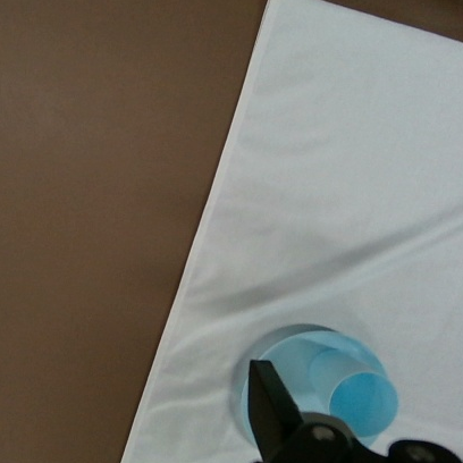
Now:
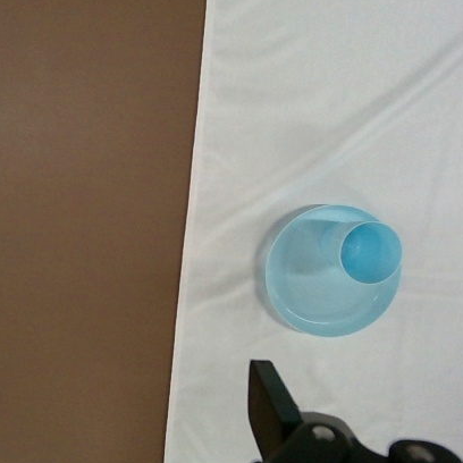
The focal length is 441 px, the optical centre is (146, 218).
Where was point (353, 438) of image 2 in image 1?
on the gripper
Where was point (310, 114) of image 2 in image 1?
[329, 227]
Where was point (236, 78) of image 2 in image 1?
[258, 172]
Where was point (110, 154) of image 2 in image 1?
[102, 225]
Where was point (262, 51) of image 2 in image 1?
[293, 149]
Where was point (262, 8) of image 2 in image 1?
[303, 103]
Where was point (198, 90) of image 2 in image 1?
[213, 175]
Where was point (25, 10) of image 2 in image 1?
[40, 46]
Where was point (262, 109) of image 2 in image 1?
[279, 211]
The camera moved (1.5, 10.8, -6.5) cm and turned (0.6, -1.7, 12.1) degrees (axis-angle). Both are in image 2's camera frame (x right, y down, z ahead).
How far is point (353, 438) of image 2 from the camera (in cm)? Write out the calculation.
Match in image 1: it moves with the camera, so can't triangulate
Depth ≈ 10.8 cm
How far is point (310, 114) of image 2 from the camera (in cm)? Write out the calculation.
Match in image 1: (329, 227)
Lens distortion: small
Corrected for the turn = (329, 227) rotated by (-0.6, 1.7, -12.1) degrees = (343, 191)
Shift in y = 191 − 114 = 77 px
Pixels from centre = 191 − 218 = -27 px
Depth = (focal length × move down − pixels from centre × move ahead) ÷ shift = (441 × 10.8 − (-27) × (-6.5)) ÷ 77 = (4762.8 − 175.5) ÷ 77 = 4587.3 ÷ 77 = 59.6 cm
